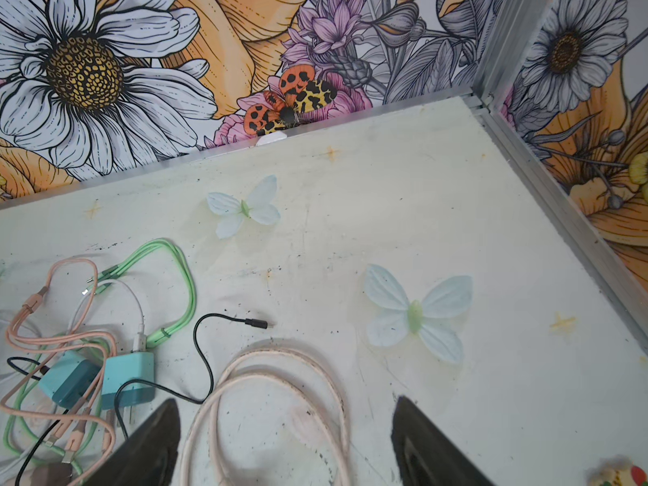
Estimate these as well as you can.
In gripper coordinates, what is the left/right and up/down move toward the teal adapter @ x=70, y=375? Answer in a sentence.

The gripper should go 21.3cm to the left and 13.4cm down.

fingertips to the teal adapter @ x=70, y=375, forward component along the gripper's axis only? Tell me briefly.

Estimated 13.4cm.

